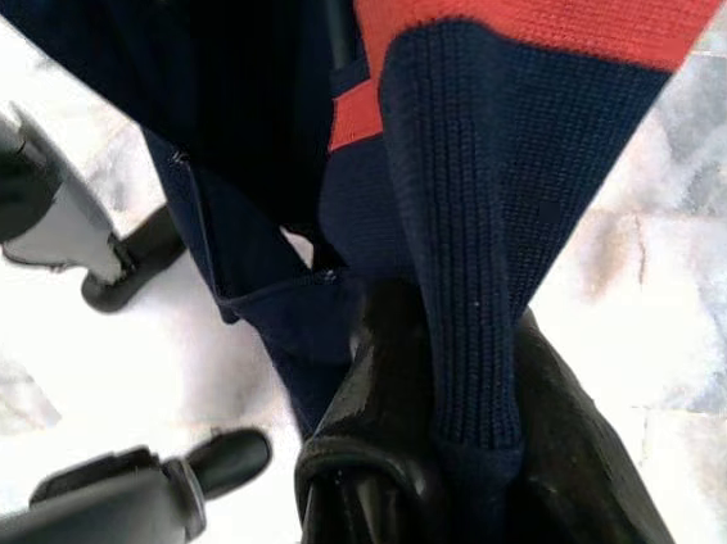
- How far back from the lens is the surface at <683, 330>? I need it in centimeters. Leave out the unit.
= 74.4
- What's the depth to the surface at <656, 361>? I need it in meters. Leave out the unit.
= 0.735
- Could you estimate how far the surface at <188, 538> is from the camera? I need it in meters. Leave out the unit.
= 0.364
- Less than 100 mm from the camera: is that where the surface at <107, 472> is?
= Nope.
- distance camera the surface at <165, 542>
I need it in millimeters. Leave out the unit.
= 333
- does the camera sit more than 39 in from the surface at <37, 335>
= Nope.
